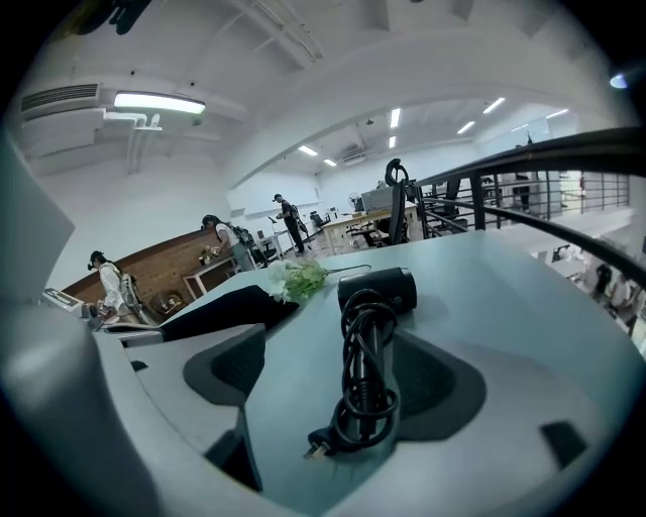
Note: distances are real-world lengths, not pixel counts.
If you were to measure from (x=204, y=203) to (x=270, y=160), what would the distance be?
5.213ft

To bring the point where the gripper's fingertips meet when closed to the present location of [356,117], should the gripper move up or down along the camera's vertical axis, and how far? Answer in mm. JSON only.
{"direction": "up", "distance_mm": 1969}

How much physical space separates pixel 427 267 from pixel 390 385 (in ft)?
0.923

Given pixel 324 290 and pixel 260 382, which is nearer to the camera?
pixel 260 382

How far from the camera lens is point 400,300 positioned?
19.2 cm

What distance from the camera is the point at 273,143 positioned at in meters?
2.183

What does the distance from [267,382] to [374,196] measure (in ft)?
6.296

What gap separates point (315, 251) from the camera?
3909mm

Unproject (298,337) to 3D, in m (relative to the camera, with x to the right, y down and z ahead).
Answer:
(-0.048, 0.142, 0.241)

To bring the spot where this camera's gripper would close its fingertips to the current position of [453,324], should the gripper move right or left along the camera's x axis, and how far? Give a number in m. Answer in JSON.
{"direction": "right", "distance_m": 0.181}

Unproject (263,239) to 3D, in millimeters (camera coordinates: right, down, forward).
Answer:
(-1526, -368, 3571)

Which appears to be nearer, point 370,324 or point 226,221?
point 370,324

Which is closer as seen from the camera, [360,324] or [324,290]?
[360,324]

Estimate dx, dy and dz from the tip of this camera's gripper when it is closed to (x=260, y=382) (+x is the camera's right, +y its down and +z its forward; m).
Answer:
(-0.084, 0.124, 0.060)

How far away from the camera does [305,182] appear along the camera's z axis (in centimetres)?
568.3

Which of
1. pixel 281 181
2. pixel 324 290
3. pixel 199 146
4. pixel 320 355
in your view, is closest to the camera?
pixel 320 355

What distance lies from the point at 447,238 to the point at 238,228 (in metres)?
2.572

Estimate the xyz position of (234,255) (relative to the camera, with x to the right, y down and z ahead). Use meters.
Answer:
(-1.472, 0.018, 2.239)

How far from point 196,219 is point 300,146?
2332 millimetres

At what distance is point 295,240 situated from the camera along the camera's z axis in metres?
3.977

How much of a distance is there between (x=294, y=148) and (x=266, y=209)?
7.021 feet

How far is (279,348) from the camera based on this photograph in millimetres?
225

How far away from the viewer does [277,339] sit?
0.247 meters

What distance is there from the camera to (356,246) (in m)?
3.219

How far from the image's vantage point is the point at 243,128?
7.284 feet

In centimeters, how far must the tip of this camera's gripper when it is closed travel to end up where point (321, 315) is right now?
18.8

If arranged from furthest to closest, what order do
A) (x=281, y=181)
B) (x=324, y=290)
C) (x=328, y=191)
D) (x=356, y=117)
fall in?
1. (x=328, y=191)
2. (x=281, y=181)
3. (x=356, y=117)
4. (x=324, y=290)
